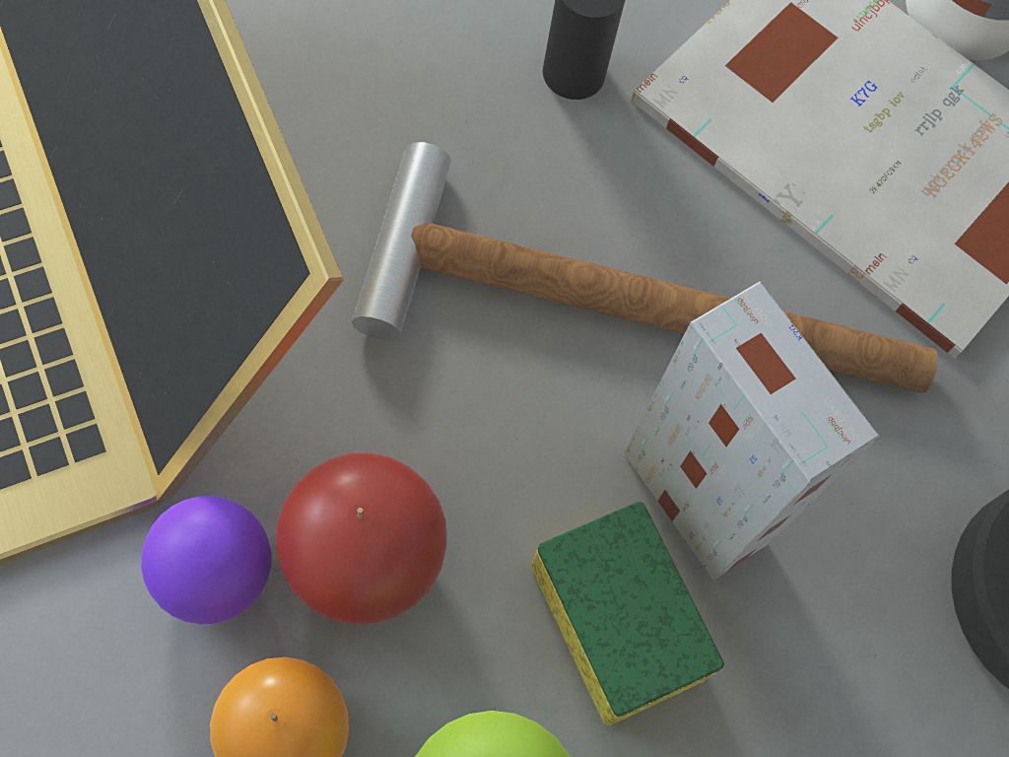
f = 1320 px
**How far is the hammer near (x=574, y=283) located from the sponge near (x=625, y=612)?**
18.2 centimetres

**Can you tell me whether the hammer near (x=574, y=283) or the box near (x=744, y=430) is closer to the camera?**
the box

**How far off is the sponge near (x=625, y=612) from whoever took this picture?**
63.1 centimetres

**Estimate the distance between the camera and the ball near (x=206, y=560).**
60.4 centimetres

**How do the surface at (x=150, y=324) and the surface at (x=270, y=85) compare, which is closer to the camera?**
the surface at (x=150, y=324)

**Is it the surface at (x=230, y=317) or the surface at (x=235, y=438) that's farther from the camera?**
the surface at (x=235, y=438)

